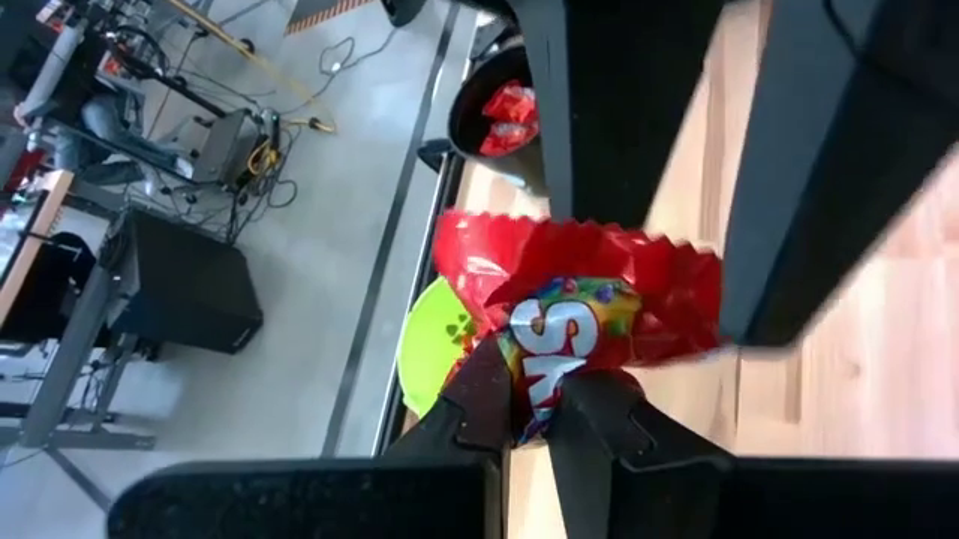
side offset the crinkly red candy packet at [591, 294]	right by 10 millimetres
